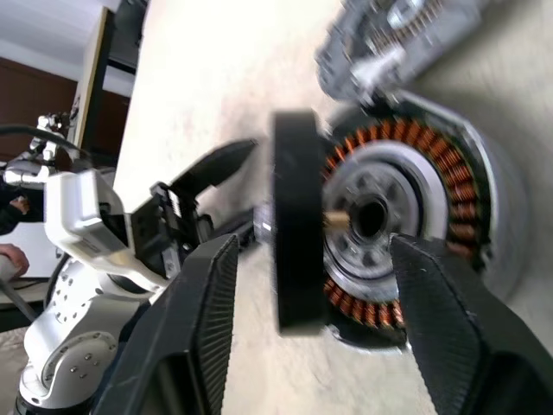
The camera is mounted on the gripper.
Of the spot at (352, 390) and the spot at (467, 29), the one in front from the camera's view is the spot at (467, 29).
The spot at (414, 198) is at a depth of twelve centimetres.
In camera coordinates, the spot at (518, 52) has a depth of twelve centimetres.
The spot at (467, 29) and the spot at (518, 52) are two centimetres apart.
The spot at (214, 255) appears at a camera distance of nine centimetres.
